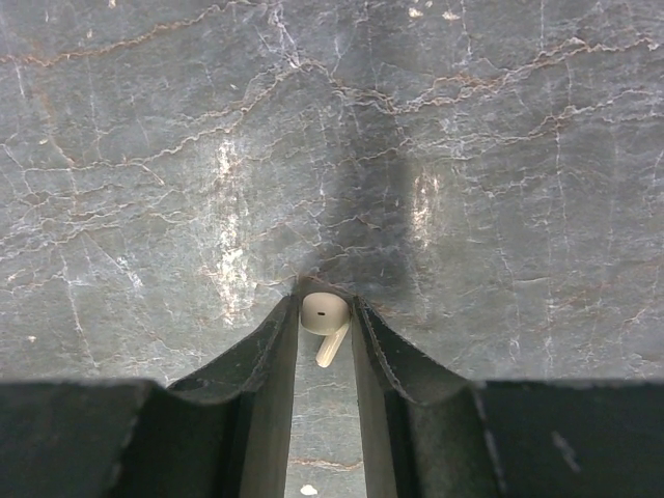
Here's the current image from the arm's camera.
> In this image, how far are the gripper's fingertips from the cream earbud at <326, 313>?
3 mm
